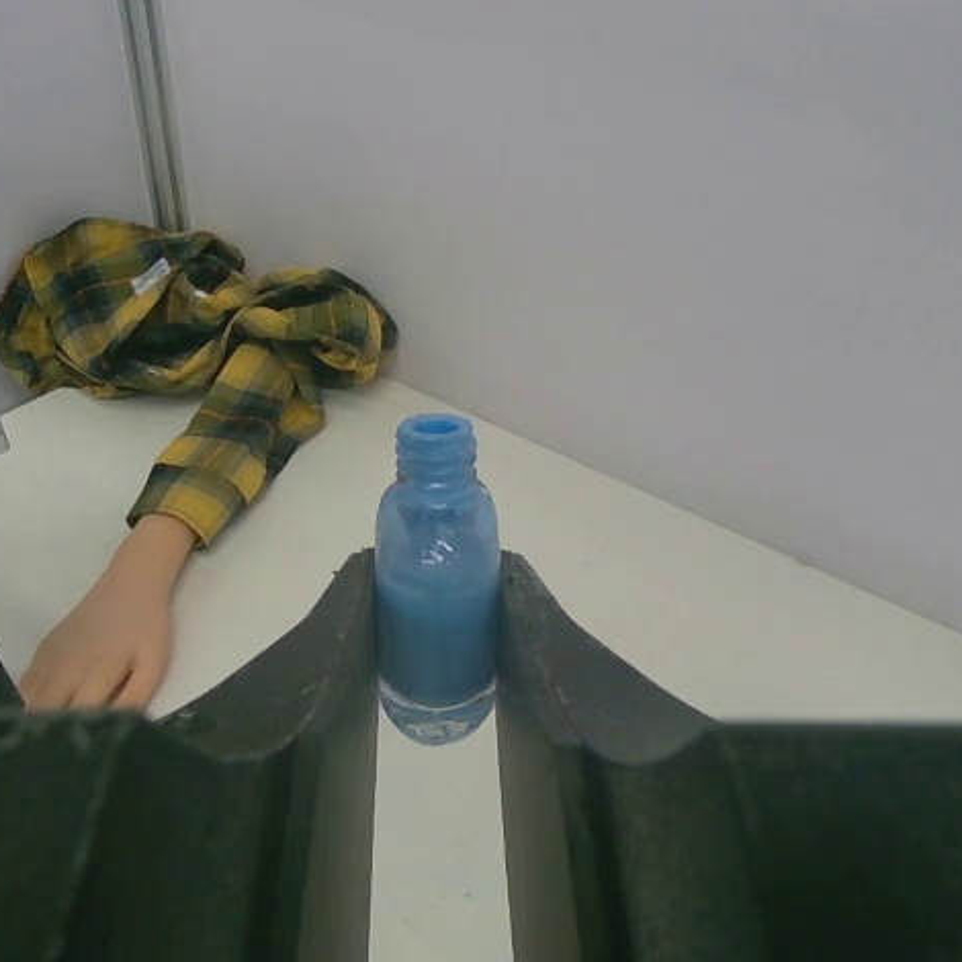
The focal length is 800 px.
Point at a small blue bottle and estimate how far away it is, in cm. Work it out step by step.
Pixel: (439, 541)
Opposite edges: (438, 416), (438, 744)
Size in the image = 744 - 416 = 328 px
Real size ≈ 5.4 cm
Depth = focal length * real size / size in the image = 800 * 5.4 / 328 = 13.2 cm
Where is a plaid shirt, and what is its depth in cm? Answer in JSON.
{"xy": [115, 308], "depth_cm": 79.5}
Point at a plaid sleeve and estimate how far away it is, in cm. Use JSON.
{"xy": [312, 328], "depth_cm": 75.9}
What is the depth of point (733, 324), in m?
0.606
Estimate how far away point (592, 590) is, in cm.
63.4
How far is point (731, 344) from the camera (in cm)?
61.4
